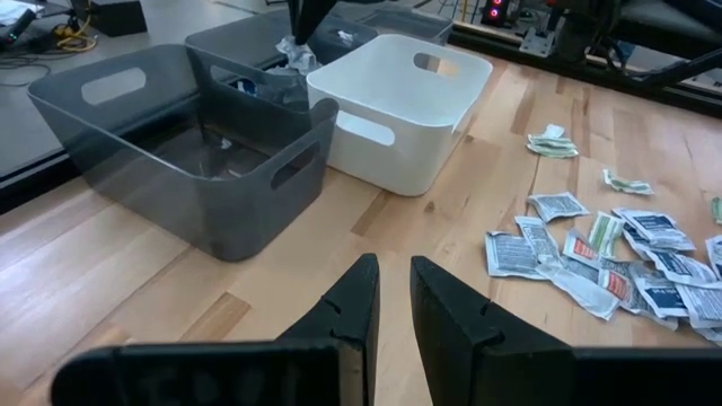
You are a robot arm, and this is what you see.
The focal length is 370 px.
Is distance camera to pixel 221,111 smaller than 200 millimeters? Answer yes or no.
no
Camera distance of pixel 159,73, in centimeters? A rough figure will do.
35 centimeters
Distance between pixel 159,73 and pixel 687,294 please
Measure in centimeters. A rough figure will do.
50 centimeters
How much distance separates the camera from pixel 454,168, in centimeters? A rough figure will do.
40 centimeters
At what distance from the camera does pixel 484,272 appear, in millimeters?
297 millimeters
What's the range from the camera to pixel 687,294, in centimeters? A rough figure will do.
28 centimeters
